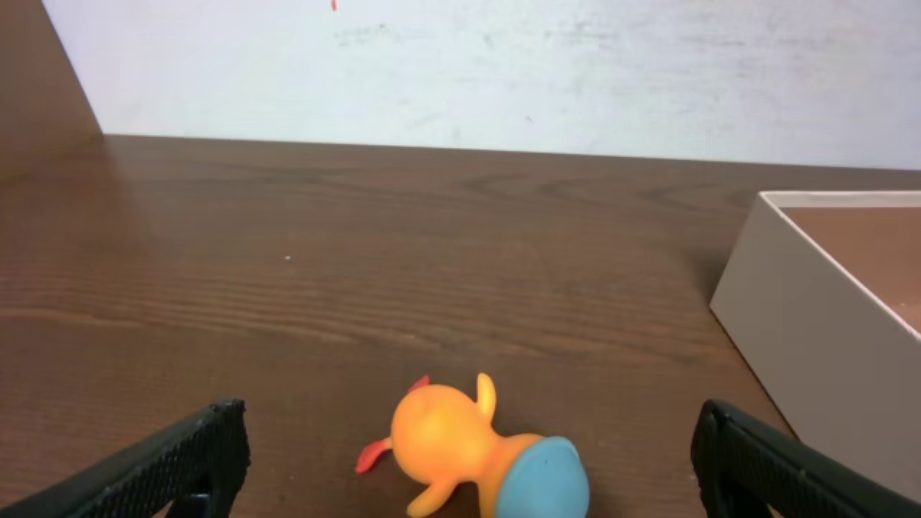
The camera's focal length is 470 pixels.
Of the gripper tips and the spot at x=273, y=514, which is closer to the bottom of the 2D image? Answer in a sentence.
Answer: The spot at x=273, y=514 is nearer the bottom of the 2D image than the gripper tips.
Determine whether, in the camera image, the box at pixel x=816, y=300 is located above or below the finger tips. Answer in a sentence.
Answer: In the camera image, the box at pixel x=816, y=300 is above the finger tips.
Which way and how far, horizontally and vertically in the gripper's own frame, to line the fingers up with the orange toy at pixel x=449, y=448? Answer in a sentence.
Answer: The sideways and vertical offset from the gripper's axis to the orange toy at pixel x=449, y=448 is 0.7 centimeters to the left and 10.4 centimeters down.
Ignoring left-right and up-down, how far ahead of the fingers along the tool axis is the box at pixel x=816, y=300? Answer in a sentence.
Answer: The remaining forward travel before the fingers are even with the box at pixel x=816, y=300 is 14.8 centimeters.
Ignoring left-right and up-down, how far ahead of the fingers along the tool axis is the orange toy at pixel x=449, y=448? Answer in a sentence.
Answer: The remaining forward travel before the fingers are even with the orange toy at pixel x=449, y=448 is 8.8 centimeters.
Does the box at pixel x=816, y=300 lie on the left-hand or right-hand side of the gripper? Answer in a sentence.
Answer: The lateral correction needed for the box at pixel x=816, y=300 is to the right.
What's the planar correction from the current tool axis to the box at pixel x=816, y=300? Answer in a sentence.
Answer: In the end effector's frame, pointing the fingers straight at the box at pixel x=816, y=300 calls for a shift of 19.3 centimeters to the right and 5.9 centimeters down.
